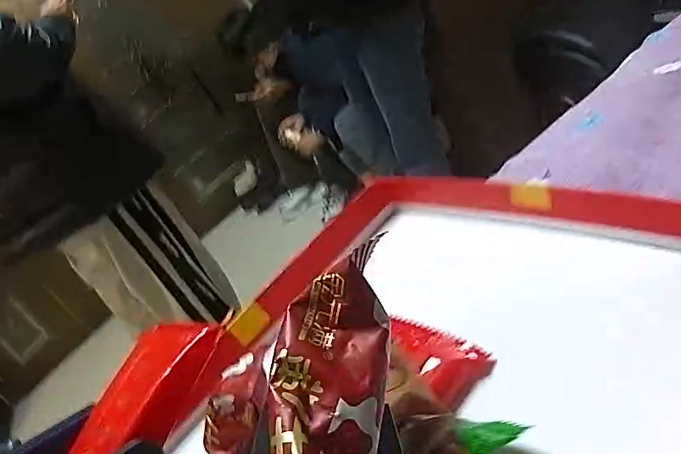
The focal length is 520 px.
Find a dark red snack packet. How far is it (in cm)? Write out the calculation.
Pixel: (329, 373)
Opposite edges: (266, 407), (380, 418)
Apparent size = sqrt((380 - 266)**2 + (418 - 407)**2) = 115 px
True size ~ 2.1 cm
Depth = focal length * true size / apparent size = 520 * 2.1 / 115 = 9.5 cm
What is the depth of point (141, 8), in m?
2.523
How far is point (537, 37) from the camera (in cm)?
116.7
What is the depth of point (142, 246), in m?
1.040
